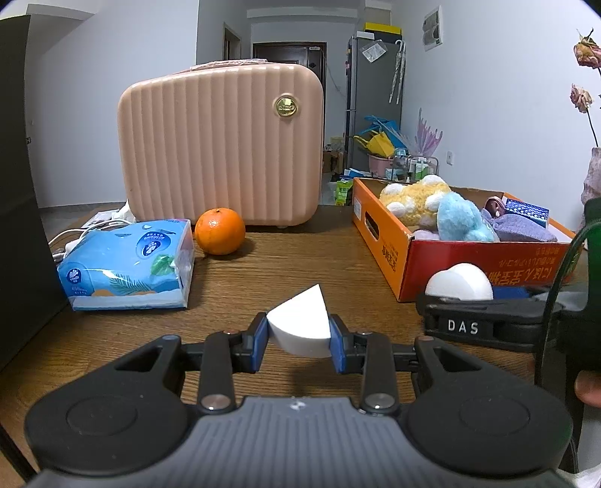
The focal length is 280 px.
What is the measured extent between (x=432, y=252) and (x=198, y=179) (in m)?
0.303

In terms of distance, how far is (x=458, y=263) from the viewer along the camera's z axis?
9.43 inches

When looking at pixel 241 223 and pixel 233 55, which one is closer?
pixel 241 223

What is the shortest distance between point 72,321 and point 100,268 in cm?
7.6

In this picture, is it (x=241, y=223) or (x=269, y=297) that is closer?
(x=269, y=297)

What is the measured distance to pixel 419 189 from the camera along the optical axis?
1.024 feet

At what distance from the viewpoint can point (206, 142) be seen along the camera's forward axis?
1.102ft

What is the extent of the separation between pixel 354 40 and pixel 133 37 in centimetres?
219.9

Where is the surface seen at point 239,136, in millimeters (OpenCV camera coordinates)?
(-77, -147, 333)

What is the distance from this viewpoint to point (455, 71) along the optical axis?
1.330 m

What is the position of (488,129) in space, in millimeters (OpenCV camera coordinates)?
(974, -627, 1105)

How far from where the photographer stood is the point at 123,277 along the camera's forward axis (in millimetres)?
213

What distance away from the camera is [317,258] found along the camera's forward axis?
34.1cm

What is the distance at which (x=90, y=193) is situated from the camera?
254.0 cm

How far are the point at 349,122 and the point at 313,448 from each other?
2.992 meters

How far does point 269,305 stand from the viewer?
0.260m

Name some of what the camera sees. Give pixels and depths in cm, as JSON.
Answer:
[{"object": "foam wedge", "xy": [299, 325], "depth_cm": 14.1}, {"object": "wooden table", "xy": [301, 262], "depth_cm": 33.0}, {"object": "grey cabinet", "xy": [376, 94], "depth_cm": 245.0}, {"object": "blue tissue pack", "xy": [130, 264], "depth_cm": 22.2}, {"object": "ribbed pink suitcase", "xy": [222, 146], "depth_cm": 33.9}, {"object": "orange", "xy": [220, 232], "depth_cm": 31.7}]

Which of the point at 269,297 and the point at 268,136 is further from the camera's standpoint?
the point at 268,136
